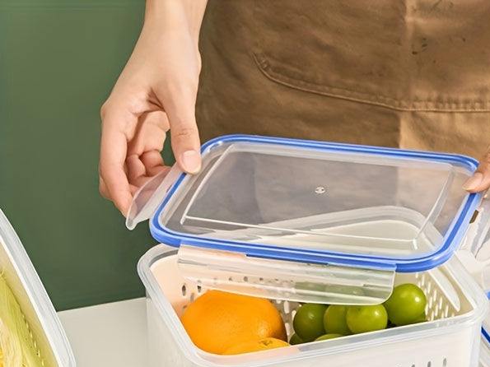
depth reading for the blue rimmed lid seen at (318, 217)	113.3 cm
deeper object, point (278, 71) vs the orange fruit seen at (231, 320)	point (278, 71)
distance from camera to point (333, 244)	108.5 cm
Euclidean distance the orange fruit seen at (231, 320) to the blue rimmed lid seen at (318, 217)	9.1 cm
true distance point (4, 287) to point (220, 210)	15.4 cm
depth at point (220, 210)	112.9 cm
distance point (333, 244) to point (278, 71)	44.0 cm
